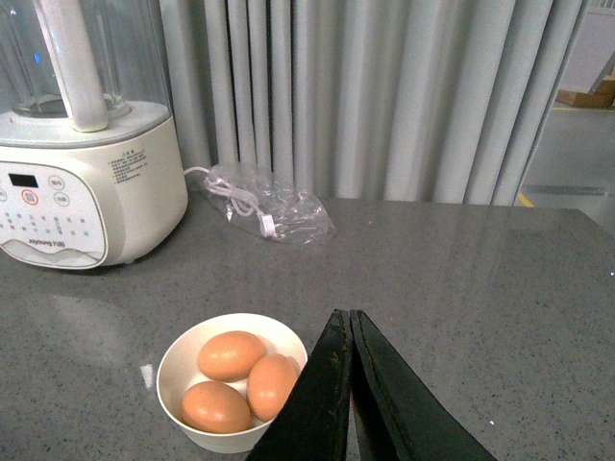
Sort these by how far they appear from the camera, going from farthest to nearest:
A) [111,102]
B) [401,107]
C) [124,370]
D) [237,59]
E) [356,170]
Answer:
[356,170] > [401,107] > [237,59] > [111,102] > [124,370]

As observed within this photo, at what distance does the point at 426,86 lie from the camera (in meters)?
0.582

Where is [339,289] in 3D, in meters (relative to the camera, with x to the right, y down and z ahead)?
(0.038, 0.066, 0.466)

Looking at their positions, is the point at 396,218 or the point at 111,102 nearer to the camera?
the point at 111,102

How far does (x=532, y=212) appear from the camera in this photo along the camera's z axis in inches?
25.77

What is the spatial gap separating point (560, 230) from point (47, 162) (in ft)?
2.309

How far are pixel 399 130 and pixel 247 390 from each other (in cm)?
49.4

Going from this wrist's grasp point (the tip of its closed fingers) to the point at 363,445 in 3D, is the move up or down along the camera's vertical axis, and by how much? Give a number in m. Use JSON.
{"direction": "down", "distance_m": 0.018}

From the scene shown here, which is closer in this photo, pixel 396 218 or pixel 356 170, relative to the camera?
pixel 396 218

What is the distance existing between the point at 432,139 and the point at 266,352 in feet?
1.592

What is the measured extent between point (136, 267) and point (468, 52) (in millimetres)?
567

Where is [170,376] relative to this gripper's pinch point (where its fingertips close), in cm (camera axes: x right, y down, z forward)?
(-12.1, 9.4, 21.4)

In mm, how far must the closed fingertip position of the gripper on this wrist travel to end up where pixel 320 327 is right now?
320

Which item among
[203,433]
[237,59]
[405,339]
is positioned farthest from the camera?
[237,59]

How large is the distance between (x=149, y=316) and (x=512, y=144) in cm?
60.5

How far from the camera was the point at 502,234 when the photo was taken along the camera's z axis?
59.0 centimetres

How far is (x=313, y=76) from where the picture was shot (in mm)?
591

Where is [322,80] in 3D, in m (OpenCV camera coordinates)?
(0.023, -0.247, 0.607)

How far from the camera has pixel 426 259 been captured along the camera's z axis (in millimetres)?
527

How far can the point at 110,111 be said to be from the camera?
468mm

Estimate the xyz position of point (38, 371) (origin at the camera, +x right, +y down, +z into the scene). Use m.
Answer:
(-0.252, 0.128, 0.355)

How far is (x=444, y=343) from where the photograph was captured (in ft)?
1.290

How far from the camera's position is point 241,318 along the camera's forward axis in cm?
35.8

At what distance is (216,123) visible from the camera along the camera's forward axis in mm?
645

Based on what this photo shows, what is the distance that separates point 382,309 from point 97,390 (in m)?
0.295

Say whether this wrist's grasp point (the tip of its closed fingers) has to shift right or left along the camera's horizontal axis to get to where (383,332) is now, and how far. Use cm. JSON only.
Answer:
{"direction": "right", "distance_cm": 7.2}

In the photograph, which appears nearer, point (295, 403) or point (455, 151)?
point (295, 403)
